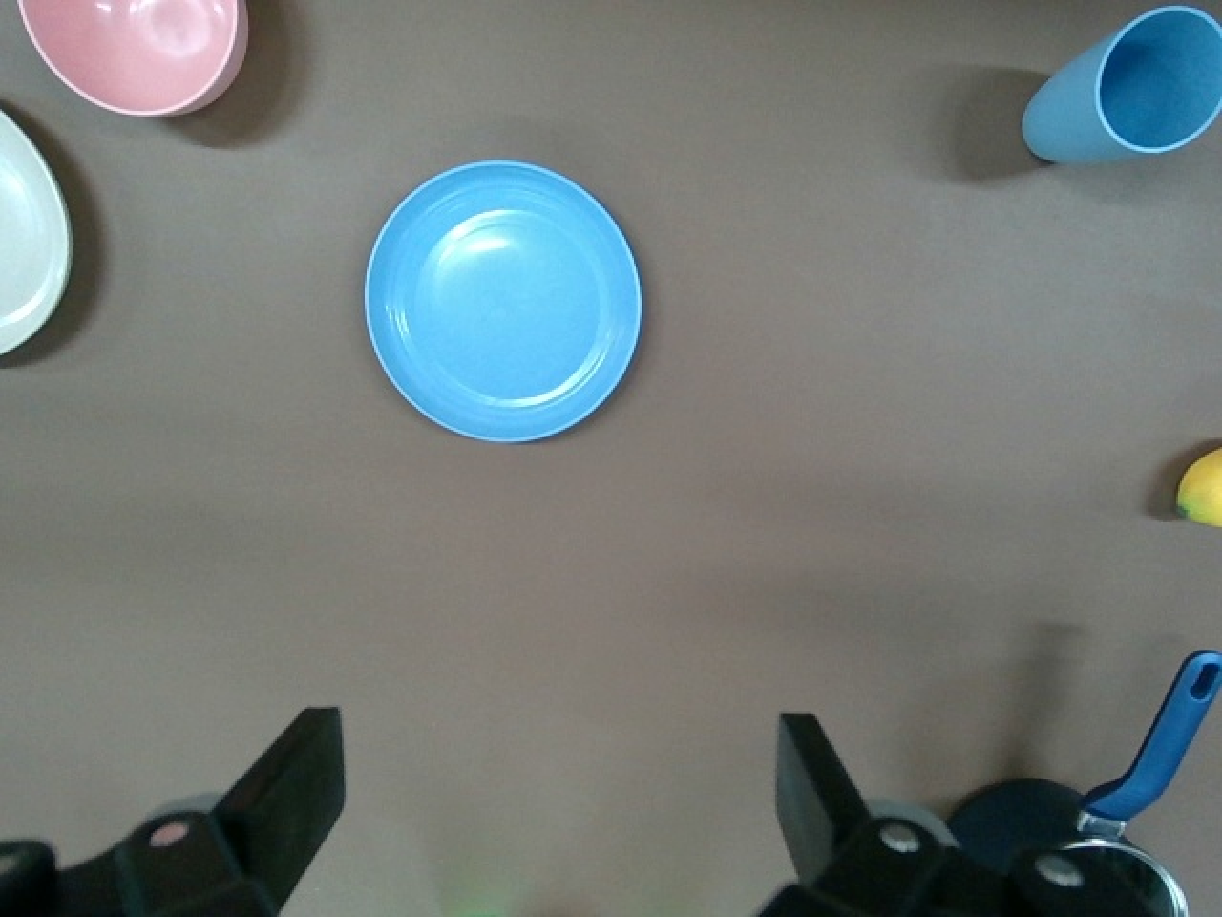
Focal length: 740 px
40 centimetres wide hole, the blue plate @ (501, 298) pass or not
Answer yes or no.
yes

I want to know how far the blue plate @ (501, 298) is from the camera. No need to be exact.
Close to 55 centimetres.

